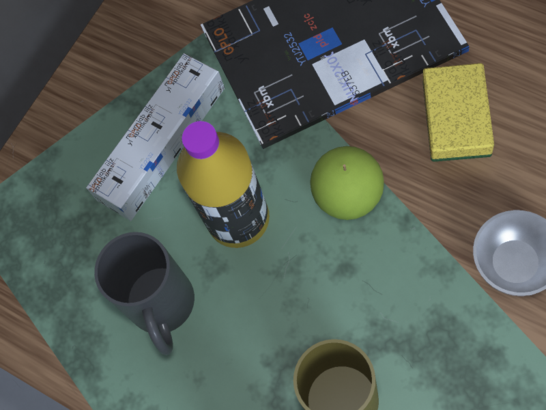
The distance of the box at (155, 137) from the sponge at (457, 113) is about 12 inches.
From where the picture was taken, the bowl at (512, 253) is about 37 inches away.
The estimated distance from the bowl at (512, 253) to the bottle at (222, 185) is 12 inches.
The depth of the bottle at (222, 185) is 33 inches.
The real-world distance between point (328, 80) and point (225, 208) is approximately 9 inches.
